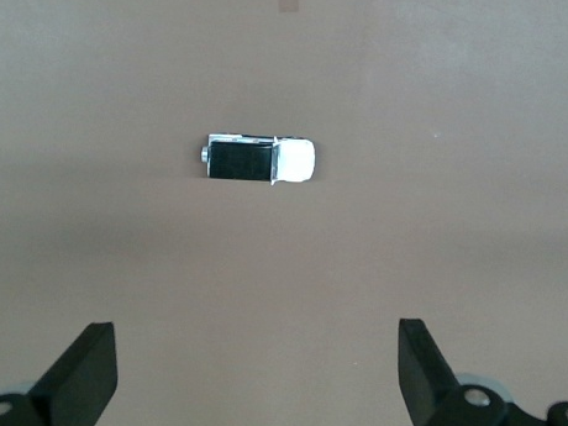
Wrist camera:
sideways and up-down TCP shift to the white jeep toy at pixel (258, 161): left: 1.0 inches and up: 0.6 inches
